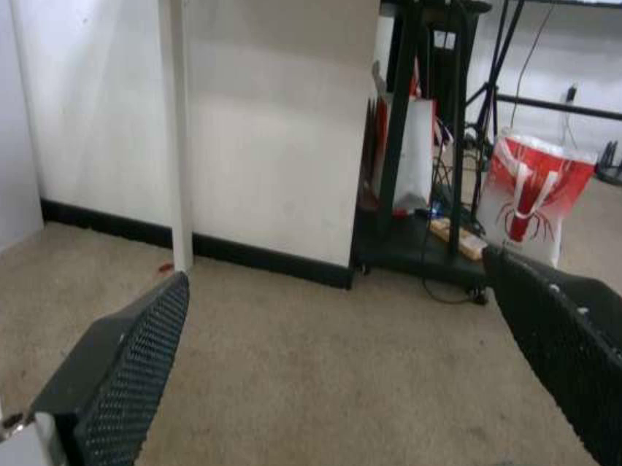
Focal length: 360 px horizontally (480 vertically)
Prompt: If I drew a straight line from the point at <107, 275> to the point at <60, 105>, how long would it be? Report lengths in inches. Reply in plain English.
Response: My estimate is 14.6 inches.

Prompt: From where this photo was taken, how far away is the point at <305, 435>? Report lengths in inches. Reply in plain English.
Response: The point at <305, 435> sits about 23.0 inches away.

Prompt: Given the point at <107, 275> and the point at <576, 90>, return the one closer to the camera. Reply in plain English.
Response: Pretty sure it's the point at <107, 275>.

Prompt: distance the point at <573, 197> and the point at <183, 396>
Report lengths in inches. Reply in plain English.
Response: Approximately 47.9 inches.

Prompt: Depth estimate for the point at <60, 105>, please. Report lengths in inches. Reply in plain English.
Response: About 36.3 inches from the camera.

